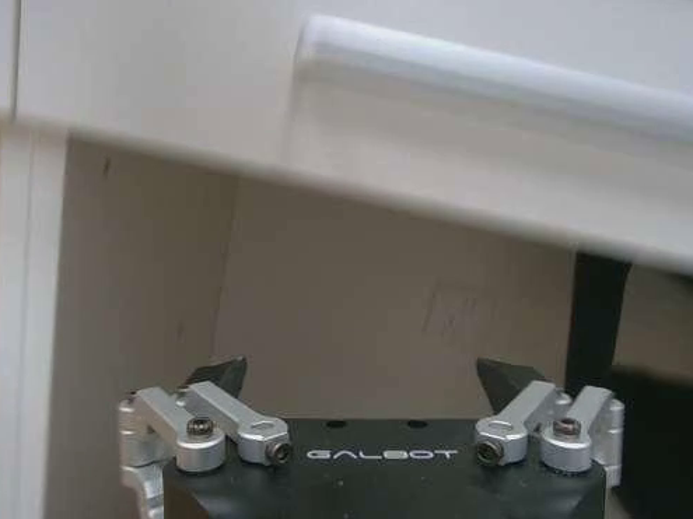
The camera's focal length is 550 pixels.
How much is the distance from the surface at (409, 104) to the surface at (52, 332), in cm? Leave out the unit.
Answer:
22.7
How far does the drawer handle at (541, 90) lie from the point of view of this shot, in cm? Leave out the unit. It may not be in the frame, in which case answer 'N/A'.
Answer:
23.5
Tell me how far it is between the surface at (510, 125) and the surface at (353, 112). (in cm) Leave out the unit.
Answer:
7.3
